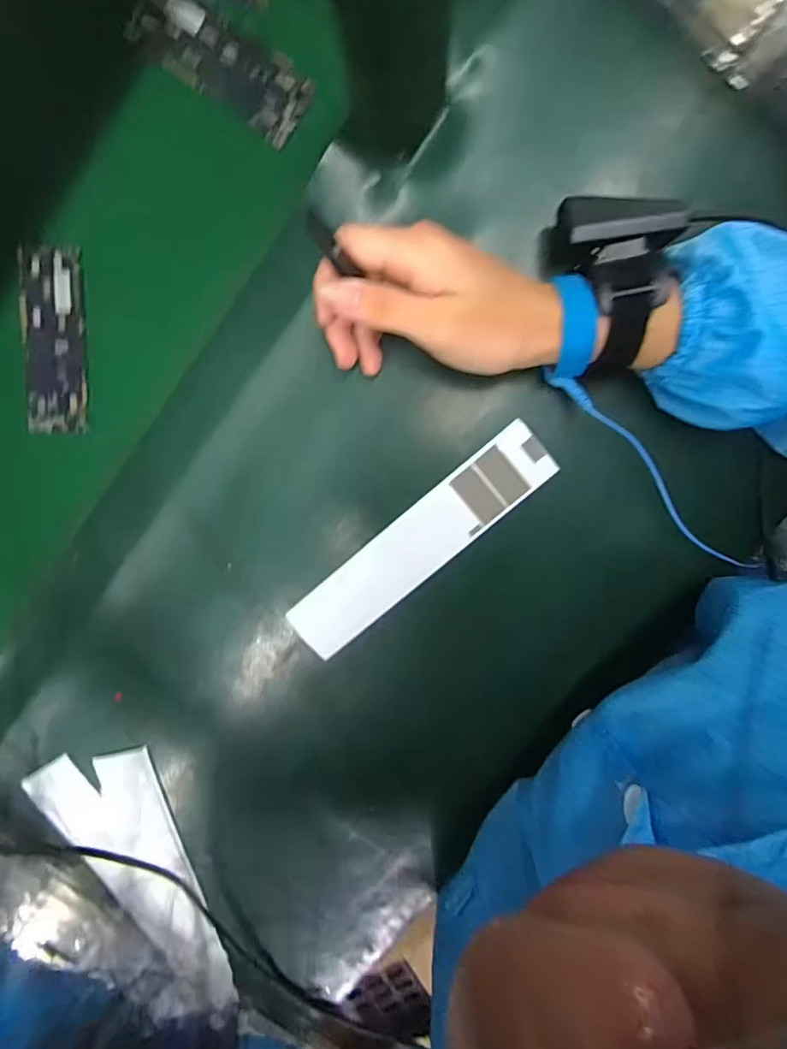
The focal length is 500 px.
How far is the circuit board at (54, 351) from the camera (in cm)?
35.9
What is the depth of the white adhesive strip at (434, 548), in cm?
36.3
